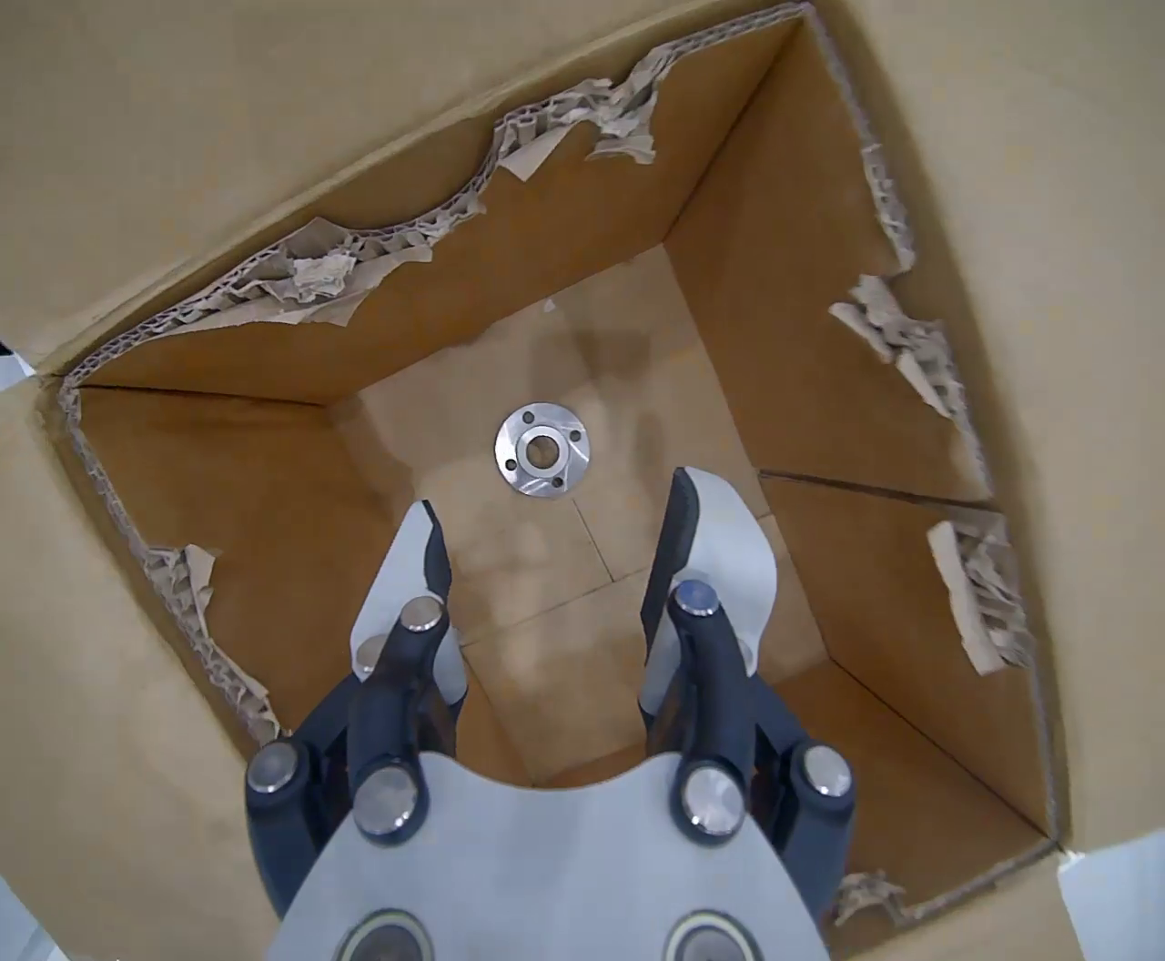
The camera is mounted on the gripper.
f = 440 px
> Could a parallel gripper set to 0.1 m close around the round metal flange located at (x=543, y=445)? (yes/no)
yes
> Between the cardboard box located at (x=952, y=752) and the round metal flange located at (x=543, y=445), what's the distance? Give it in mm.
Straight line: 253 mm.
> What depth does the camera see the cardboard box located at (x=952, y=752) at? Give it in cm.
Maybe 18.8 cm.
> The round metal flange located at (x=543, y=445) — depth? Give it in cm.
Approximately 27.1 cm.
